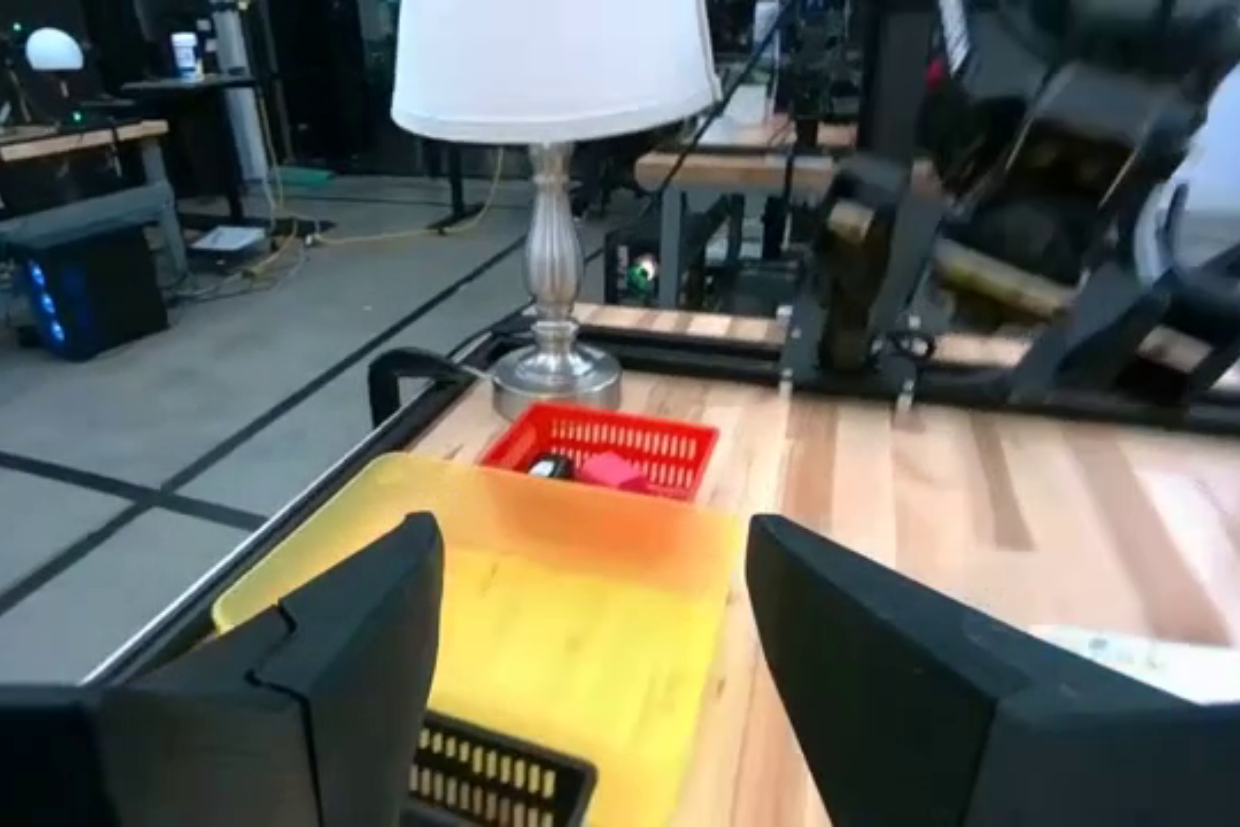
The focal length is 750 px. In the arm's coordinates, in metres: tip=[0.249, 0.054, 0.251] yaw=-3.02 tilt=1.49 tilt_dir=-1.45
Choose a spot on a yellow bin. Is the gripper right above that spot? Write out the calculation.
Yellow bin: at (586, 566)
Going straight down, the gripper lands: below the image
Offset right in the image ~ 0.019 m
Offset up in the image ~ 0.327 m
Image right, in the arm's axes = (cos(yaw), sin(yaw)) = (cos(-3.02), sin(-3.02)) = (-0.993, -0.121)
Image up, in the arm's axes = (-sin(yaw), cos(yaw)) = (0.121, -0.993)
Move = offset right * image right + offset up * image up = 0.019 * (-0.993, -0.121) + 0.327 * (0.121, -0.993) = (0.021, -0.327) m
New position = tip + move = (0.249, 0.054) + (0.021, -0.327) = (0.270, -0.273) m
Distance to move = sqrt(0.021**2 + (-0.327)**2) = 0.328 m
Lined up (within 0.02 m)? 0.328 >= 0.02, so no
